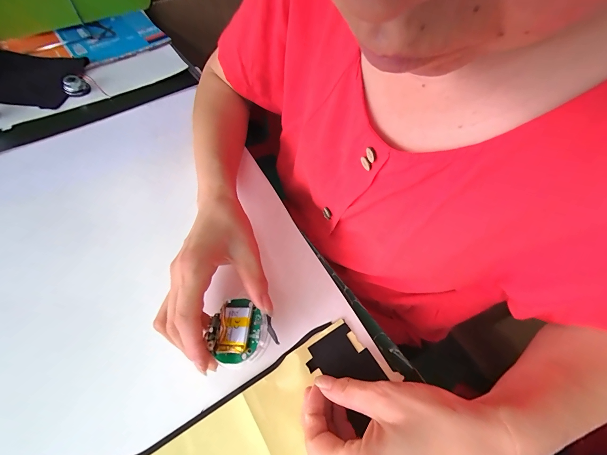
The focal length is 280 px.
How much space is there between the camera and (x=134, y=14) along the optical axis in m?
0.57

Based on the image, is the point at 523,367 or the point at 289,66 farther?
the point at 289,66

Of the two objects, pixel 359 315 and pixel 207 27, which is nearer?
pixel 359 315

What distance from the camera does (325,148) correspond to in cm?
26.3

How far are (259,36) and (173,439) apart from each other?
384mm

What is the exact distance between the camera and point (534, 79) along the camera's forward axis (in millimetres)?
143

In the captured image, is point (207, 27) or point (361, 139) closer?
point (361, 139)

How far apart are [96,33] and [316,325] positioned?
0.70 metres

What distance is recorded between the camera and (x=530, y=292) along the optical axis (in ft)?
0.75

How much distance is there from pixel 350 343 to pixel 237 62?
341 millimetres

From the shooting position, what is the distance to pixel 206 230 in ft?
0.79

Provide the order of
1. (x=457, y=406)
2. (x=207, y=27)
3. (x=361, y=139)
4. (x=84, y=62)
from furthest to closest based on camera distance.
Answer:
(x=207, y=27) → (x=84, y=62) → (x=361, y=139) → (x=457, y=406)

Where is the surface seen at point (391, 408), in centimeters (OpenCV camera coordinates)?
(6.0, 12.4, 19.0)

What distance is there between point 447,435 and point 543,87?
205 mm

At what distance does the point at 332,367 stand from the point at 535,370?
0.537 ft

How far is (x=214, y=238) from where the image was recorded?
239 mm

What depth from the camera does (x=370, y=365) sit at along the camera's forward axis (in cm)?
26.4

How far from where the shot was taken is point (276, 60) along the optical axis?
0.980 ft

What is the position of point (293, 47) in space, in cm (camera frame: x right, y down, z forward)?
(-1.0, -17.2, 26.5)

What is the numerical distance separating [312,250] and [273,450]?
18.7 centimetres

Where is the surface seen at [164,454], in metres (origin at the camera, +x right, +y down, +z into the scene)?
(-0.112, 0.183, 0.224)

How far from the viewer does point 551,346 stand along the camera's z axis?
243mm

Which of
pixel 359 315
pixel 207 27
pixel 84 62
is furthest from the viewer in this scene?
pixel 207 27
